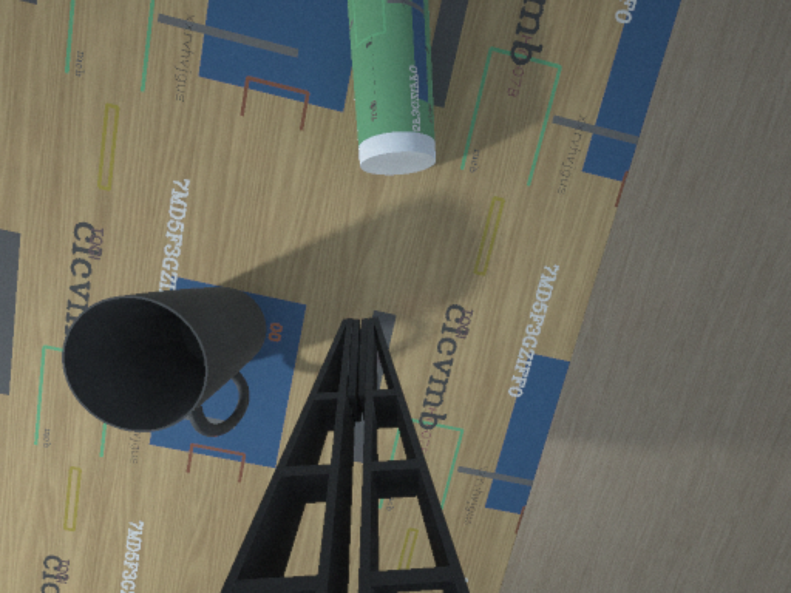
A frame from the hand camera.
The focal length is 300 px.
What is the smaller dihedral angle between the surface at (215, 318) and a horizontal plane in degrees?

88

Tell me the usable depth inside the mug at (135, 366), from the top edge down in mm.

110

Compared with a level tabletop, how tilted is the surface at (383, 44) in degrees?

11

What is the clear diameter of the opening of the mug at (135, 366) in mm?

95

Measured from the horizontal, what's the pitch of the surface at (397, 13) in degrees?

9

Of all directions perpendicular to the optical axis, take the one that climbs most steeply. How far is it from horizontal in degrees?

8

